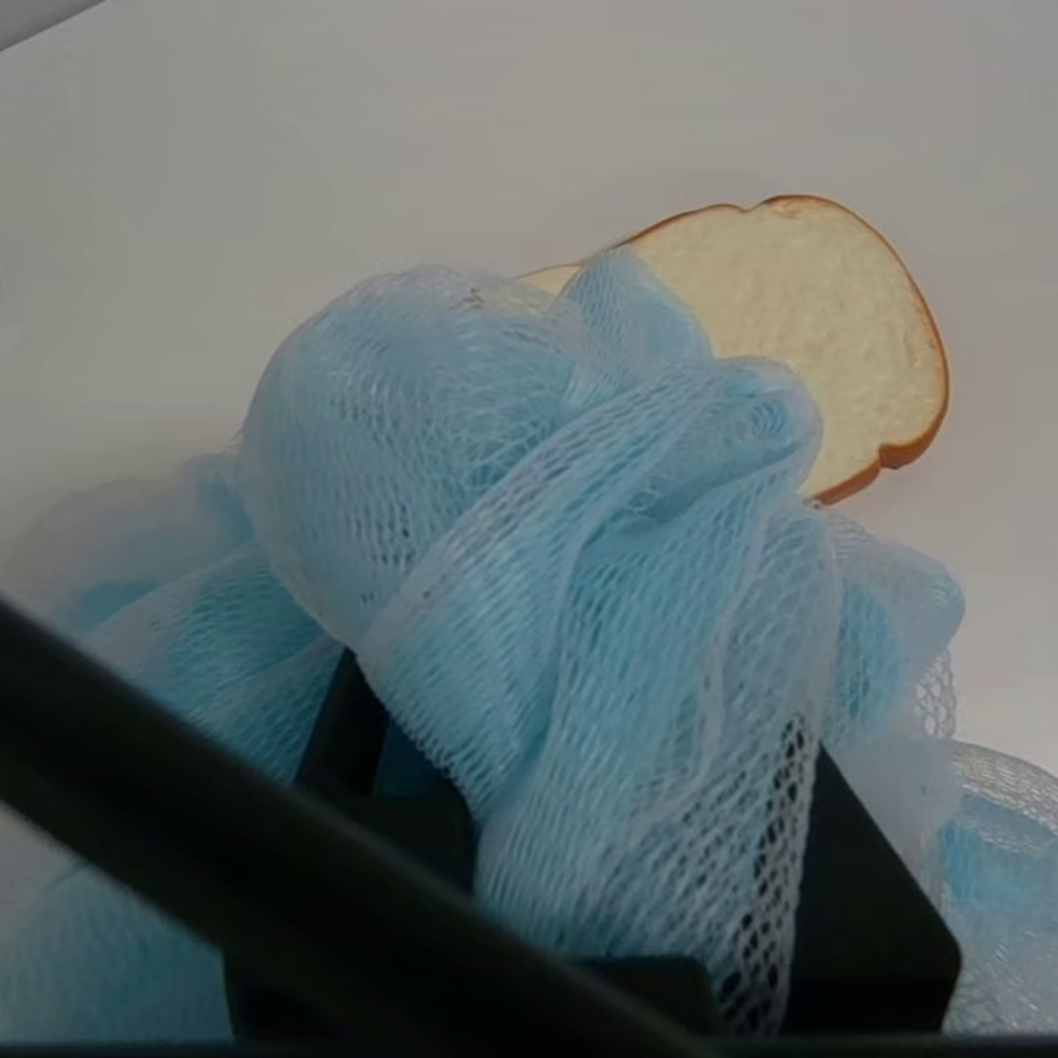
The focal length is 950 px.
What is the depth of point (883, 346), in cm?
29.6
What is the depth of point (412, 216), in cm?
34.3
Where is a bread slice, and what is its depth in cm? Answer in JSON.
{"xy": [792, 281], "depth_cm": 30.3}
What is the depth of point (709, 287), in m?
0.305
